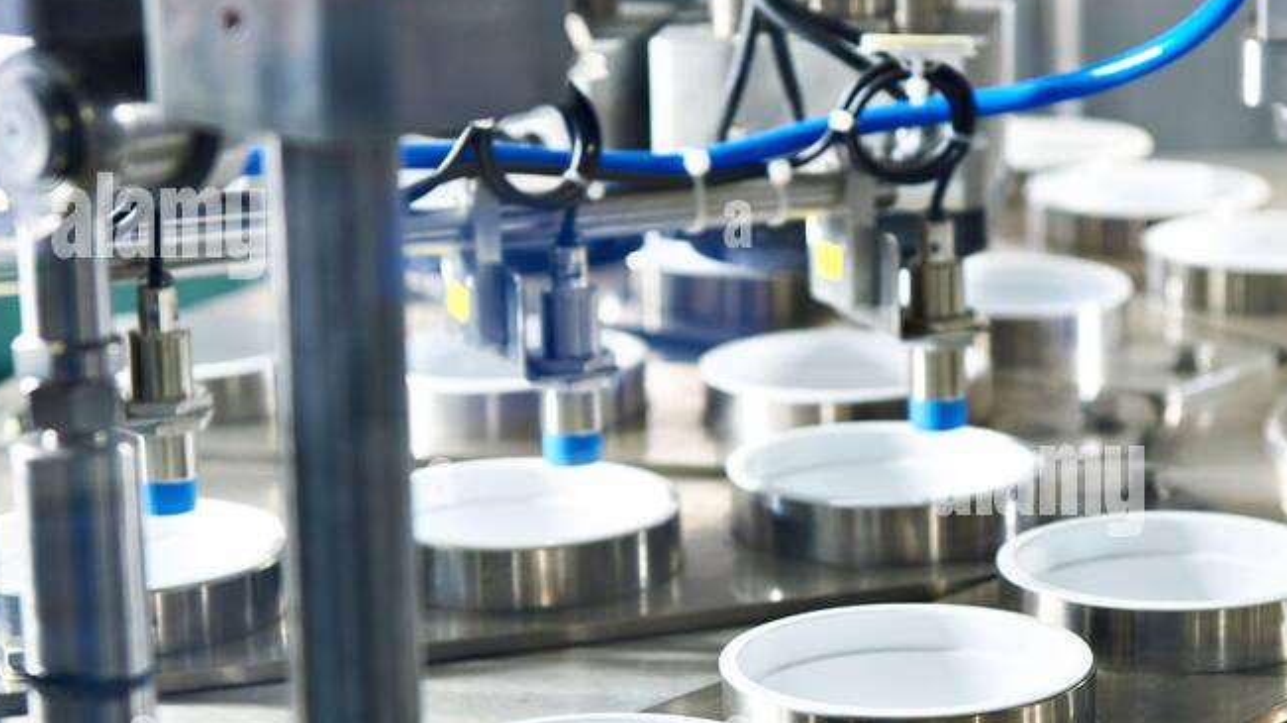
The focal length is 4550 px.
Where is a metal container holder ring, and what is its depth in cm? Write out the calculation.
Position in the image: (915, 692)
Edge pixels: (725, 684), (1095, 706)
Size in pixels = √((1095 − 725)² + (706 − 684)²) = 371 px
Physical size ≈ 9.2 cm
Distance = focal length × physical size ÷ size in pixels = 4550 × 9.2 ÷ 371 = 112.8 cm
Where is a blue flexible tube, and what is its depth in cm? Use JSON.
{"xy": [1012, 92], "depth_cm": 124.8}
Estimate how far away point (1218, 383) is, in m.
1.428
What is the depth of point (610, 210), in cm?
119.6
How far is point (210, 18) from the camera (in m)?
0.831
